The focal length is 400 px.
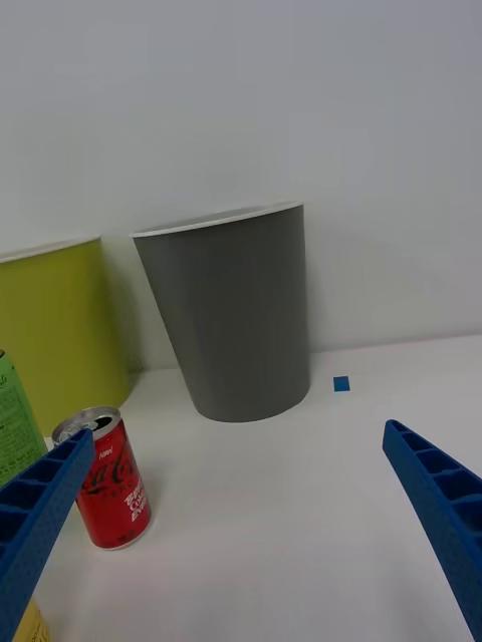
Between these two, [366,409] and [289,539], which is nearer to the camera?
[289,539]

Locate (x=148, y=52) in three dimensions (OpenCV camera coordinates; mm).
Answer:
(-116, -341, 493)

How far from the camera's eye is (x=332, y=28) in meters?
0.462

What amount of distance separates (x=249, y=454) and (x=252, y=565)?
0.127 metres

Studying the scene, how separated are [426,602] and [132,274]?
0.518 metres

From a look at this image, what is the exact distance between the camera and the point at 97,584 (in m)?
0.288

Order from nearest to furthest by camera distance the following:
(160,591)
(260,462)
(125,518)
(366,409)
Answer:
(160,591) < (125,518) < (260,462) < (366,409)

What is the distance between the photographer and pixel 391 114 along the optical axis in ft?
1.598

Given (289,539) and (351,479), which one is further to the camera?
(351,479)

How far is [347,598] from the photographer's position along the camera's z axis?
0.247 metres

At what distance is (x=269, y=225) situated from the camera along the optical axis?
38.0 cm

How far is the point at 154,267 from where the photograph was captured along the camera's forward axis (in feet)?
1.349

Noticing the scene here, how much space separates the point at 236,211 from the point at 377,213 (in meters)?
0.191

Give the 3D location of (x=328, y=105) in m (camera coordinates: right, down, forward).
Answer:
(0.112, -0.272, 0.491)

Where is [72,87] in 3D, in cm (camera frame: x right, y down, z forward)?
(-22.1, -31.1, 51.6)

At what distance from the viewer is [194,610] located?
257mm

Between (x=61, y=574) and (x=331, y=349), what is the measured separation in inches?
17.32

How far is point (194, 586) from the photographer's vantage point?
0.273 metres

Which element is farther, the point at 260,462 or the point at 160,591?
the point at 260,462

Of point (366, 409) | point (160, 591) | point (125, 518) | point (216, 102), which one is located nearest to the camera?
point (160, 591)

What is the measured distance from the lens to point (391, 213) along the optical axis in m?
0.528

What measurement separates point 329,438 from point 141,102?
0.478 metres

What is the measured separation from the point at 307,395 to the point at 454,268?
27.6 centimetres
